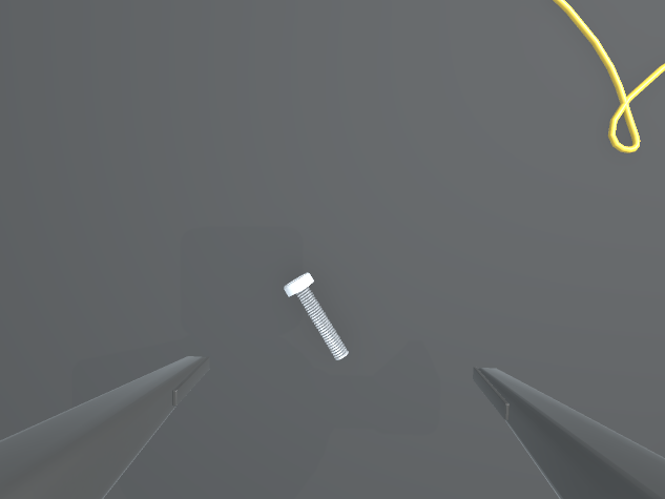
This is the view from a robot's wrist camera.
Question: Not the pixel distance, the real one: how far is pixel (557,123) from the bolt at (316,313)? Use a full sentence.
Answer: Taking depth into account, pixel (557,123) and the bolt at (316,313) are 6.3 in apart.

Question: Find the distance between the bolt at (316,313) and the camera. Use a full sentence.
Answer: The bolt at (316,313) has a depth from the camera of 8.3 in.

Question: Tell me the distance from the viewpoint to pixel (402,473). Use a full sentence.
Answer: From the viewpoint of this photo, pixel (402,473) is 8.9 in away.

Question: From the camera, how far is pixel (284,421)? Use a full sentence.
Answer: Pixel (284,421) sits 8.8 in from the camera.

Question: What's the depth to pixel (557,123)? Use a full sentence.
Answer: Measured from the camera, pixel (557,123) is 8.7 in away.

